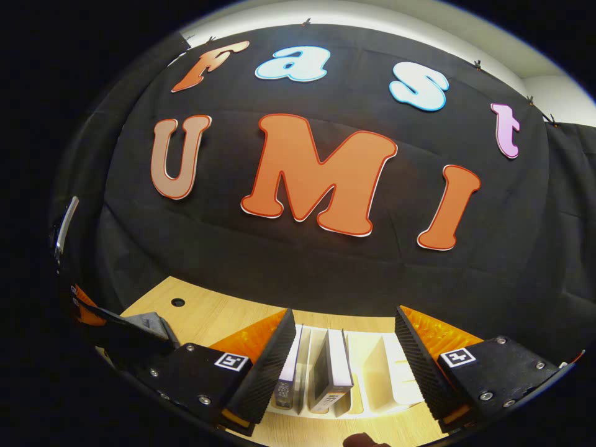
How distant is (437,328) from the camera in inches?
3.29

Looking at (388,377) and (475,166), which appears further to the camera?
(475,166)

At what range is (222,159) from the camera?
1.725 feet

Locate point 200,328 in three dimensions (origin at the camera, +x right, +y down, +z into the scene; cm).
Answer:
(-32.7, 35.8, 49.3)

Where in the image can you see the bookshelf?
(385, 379)

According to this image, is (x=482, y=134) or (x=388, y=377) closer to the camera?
(x=388, y=377)

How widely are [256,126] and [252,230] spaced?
0.33 m

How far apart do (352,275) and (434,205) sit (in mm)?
354

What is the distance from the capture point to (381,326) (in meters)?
0.57

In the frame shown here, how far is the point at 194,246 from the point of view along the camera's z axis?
648 mm

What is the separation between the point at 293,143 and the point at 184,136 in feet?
1.24

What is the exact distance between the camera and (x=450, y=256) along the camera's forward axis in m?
0.52

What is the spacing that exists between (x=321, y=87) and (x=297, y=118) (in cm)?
13.4

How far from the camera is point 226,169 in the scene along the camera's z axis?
53.2 cm

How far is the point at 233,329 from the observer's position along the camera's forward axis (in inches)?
20.59

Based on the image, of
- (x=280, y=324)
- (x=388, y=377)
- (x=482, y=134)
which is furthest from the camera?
(x=482, y=134)

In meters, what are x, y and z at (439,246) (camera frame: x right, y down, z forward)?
(0.443, 0.081, 0.515)

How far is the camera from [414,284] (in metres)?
0.57
